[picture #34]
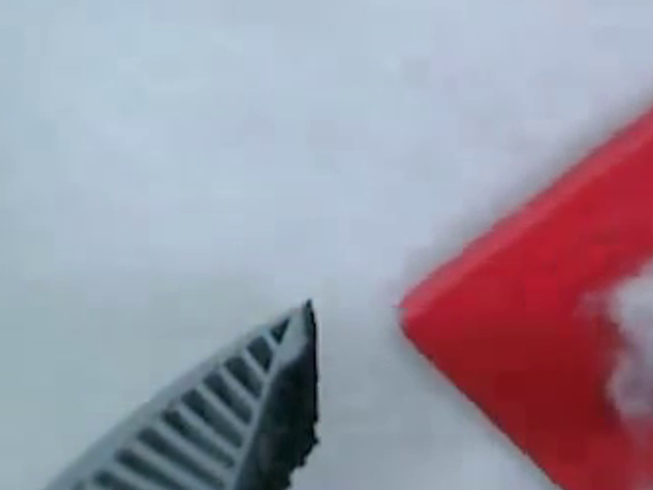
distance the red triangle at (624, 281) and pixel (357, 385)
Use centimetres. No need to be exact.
~4 centimetres
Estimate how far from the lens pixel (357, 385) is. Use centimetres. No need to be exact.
~14 centimetres
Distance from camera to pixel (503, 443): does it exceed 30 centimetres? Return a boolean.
false
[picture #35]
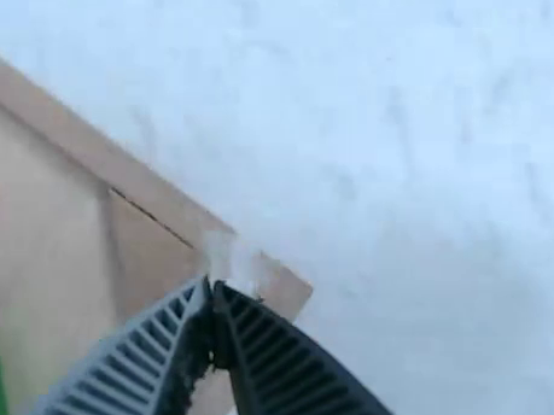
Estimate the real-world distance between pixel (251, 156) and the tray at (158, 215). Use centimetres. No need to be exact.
~3 centimetres
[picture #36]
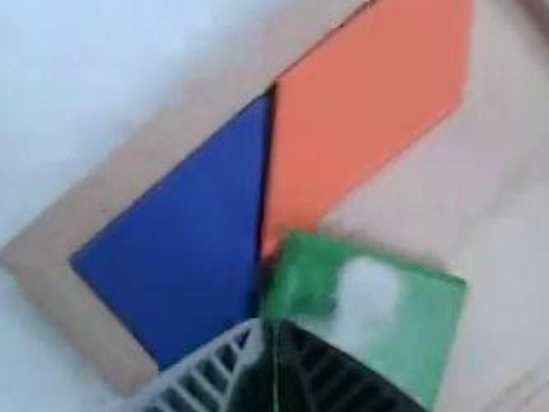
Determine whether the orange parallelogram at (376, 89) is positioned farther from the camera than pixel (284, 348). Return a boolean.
true
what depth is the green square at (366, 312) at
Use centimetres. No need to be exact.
~14 centimetres
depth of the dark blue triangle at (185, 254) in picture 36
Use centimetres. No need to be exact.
~14 centimetres
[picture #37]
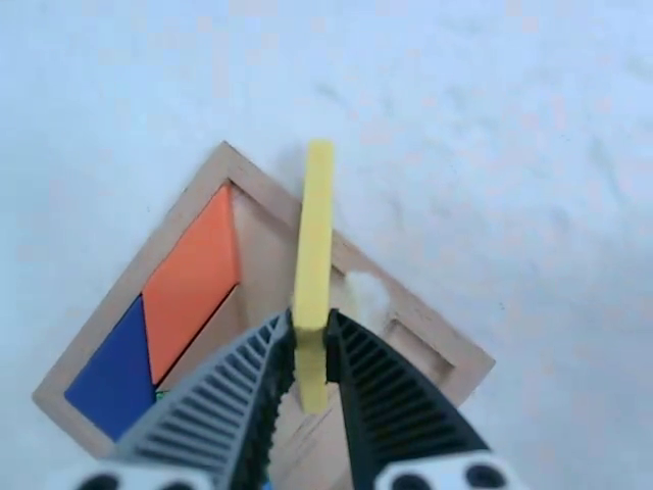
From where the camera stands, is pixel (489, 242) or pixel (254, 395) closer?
pixel (254, 395)
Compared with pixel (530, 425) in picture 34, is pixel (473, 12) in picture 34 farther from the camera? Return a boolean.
false
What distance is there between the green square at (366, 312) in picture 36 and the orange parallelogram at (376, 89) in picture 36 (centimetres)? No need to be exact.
~4 centimetres
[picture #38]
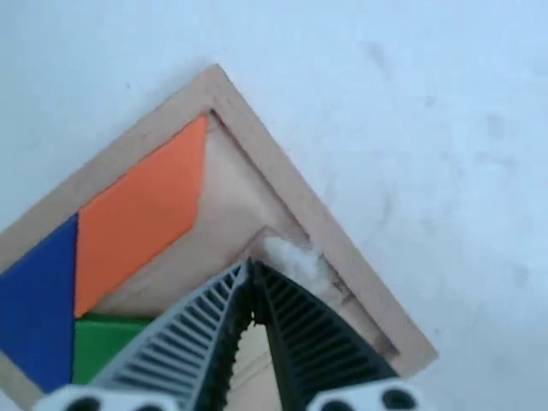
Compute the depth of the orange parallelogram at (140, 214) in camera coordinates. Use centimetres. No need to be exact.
~12 centimetres
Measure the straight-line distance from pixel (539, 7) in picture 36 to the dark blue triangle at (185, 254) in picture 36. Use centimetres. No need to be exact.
~8 centimetres
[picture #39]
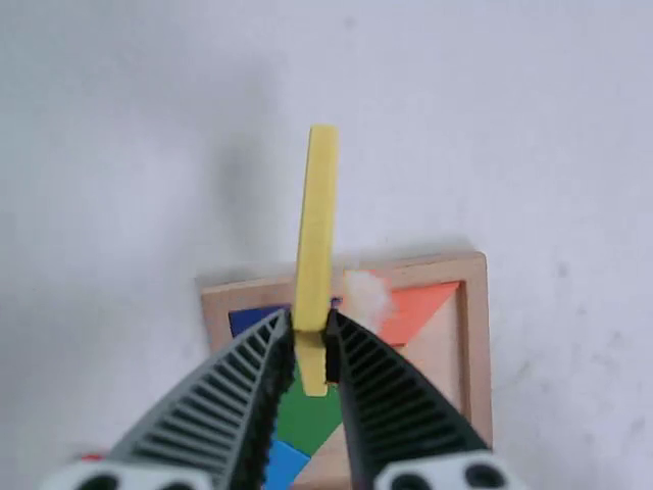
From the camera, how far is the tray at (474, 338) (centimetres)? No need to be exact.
~21 centimetres
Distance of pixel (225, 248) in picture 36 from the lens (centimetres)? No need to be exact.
~14 centimetres
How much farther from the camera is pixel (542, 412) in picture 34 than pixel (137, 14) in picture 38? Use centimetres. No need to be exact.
2 centimetres
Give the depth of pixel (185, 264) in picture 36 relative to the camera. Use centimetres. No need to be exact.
~14 centimetres
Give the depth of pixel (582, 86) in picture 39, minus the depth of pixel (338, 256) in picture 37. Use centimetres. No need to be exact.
3 centimetres
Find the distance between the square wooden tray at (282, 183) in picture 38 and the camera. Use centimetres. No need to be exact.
~12 centimetres
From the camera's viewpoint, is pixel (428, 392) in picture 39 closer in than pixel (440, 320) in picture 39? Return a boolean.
true
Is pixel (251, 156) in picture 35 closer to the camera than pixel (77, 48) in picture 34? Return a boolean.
false
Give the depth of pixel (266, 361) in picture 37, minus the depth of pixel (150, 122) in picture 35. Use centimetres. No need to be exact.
-5 centimetres
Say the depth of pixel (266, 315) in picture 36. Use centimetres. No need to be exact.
~14 centimetres
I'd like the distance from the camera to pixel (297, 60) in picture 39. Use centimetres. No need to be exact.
~18 centimetres
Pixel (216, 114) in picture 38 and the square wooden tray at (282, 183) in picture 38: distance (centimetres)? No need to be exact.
~3 centimetres
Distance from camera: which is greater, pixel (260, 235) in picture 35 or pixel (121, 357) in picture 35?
pixel (260, 235) in picture 35
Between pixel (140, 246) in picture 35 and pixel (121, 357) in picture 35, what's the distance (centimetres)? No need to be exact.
~5 centimetres
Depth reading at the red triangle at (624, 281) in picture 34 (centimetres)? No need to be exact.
~12 centimetres
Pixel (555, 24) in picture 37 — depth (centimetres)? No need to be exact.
~16 centimetres
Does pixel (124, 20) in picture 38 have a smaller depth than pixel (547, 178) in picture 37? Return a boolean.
true
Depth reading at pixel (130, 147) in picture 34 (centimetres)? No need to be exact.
~13 centimetres
